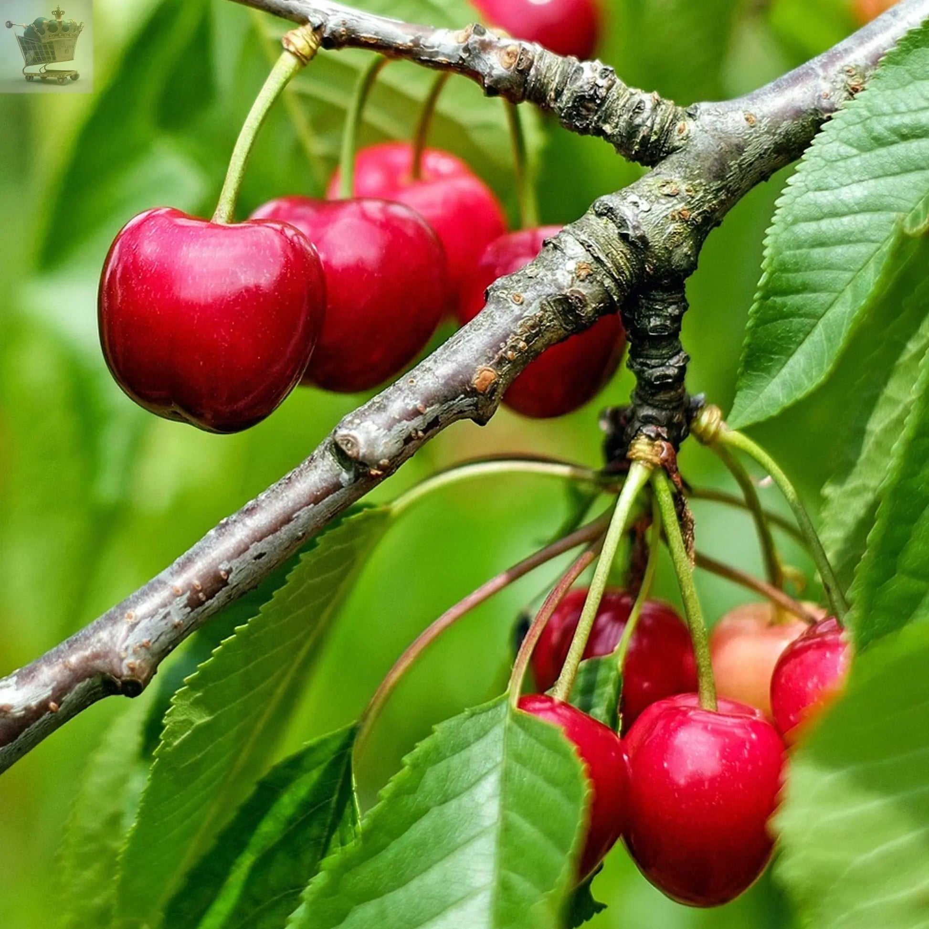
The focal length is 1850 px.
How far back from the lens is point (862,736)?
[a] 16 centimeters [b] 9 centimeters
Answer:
[a] 16 centimeters
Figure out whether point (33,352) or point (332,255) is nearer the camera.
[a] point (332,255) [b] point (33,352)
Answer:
[a] point (332,255)
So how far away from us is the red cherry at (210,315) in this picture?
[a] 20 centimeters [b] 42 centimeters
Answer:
[a] 20 centimeters
